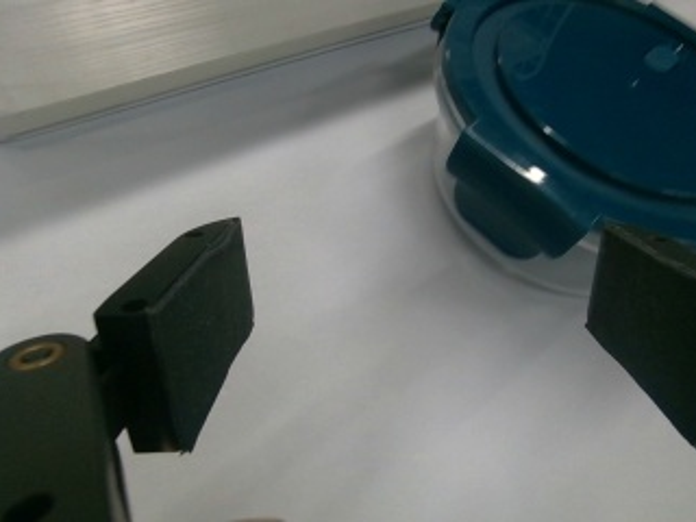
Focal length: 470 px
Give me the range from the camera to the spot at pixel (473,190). about 15.5 centimetres
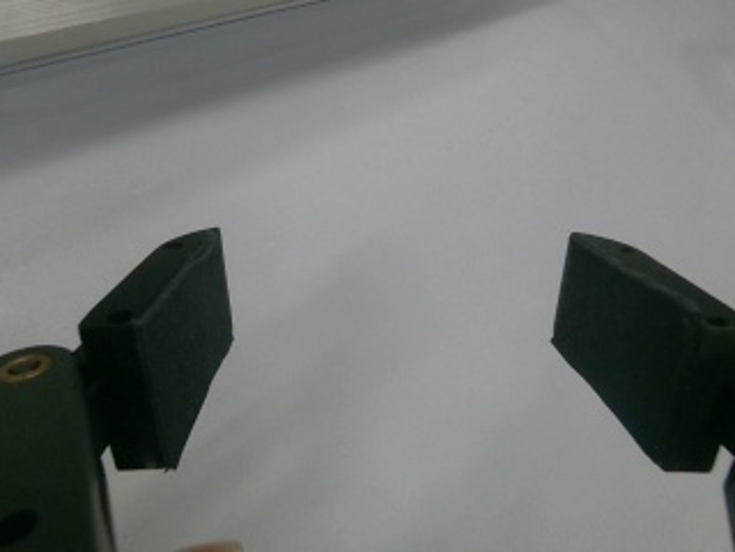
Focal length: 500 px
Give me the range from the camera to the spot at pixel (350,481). about 14.7 centimetres
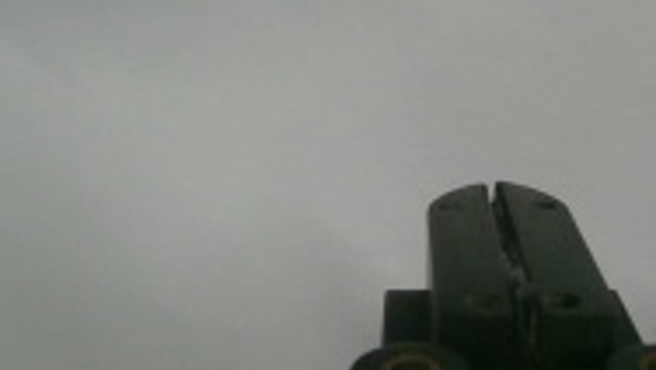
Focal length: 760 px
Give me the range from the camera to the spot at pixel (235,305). about 17.1 centimetres
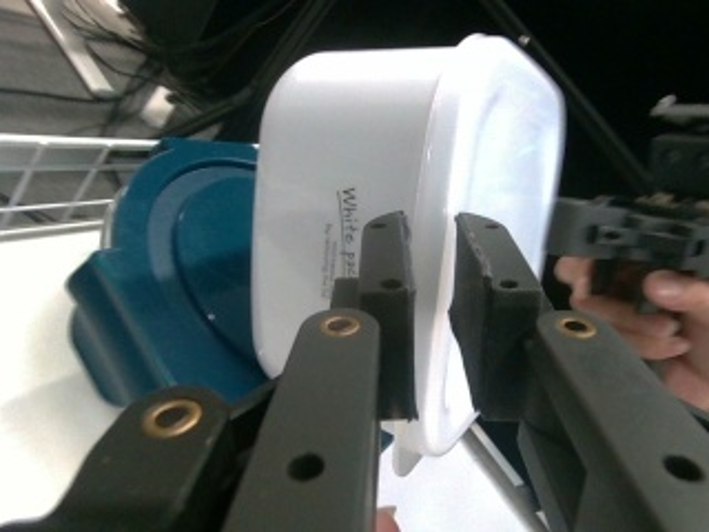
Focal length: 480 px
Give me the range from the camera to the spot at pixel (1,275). about 20.0 centimetres
